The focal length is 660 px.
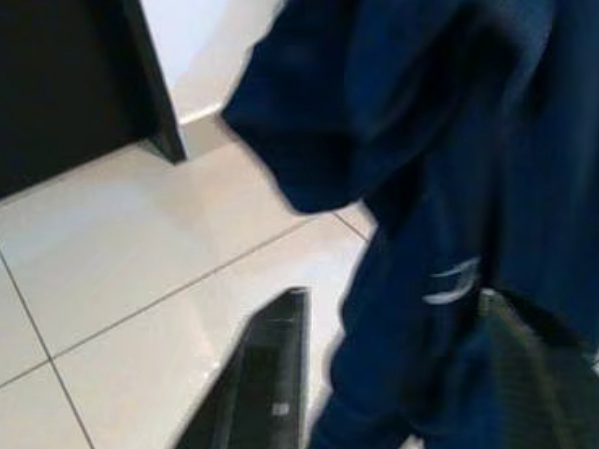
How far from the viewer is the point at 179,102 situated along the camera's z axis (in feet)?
4.407

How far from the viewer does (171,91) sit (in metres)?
1.323

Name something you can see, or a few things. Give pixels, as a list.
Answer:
- garment [474,81]

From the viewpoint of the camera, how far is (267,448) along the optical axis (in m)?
0.075

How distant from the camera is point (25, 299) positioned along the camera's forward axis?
1.178m

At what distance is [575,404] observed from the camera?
0.250ft

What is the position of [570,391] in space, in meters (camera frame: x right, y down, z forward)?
(0.033, 0.020, 0.078)

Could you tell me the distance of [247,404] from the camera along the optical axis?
0.266ft

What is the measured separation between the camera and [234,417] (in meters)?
0.079

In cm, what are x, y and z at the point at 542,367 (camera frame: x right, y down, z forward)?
(3.1, 1.8, 8.2)

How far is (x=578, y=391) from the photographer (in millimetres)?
78
